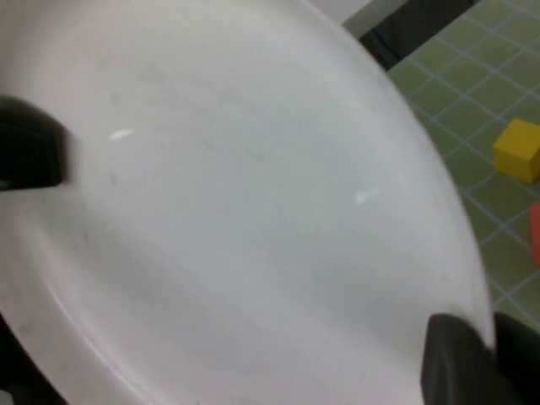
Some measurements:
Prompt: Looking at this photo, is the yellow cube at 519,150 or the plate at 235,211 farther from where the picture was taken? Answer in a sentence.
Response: Measured from the camera, the farther of the yellow cube at 519,150 and the plate at 235,211 is the yellow cube.

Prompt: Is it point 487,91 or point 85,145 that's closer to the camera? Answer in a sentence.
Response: The nearer to the camera, of point 487,91 and point 85,145, is point 85,145.

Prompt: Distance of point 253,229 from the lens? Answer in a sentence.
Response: Seen from the camera, point 253,229 lies at a depth of 15.3 cm.

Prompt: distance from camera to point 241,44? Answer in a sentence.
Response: Measured from the camera, point 241,44 is 13.1 cm away.

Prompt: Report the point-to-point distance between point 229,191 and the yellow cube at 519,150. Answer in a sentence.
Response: The 3D distance between point 229,191 and the yellow cube at 519,150 comes to 35.8 cm.

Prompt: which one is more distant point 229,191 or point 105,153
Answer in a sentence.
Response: Of point 229,191 and point 105,153, the camera is farther from point 105,153.

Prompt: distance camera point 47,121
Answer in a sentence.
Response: In this image, the depth of point 47,121 is roughly 17.7 cm.

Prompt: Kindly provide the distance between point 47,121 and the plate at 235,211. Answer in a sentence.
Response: Point 47,121 and the plate at 235,211 are 7.6 cm apart.

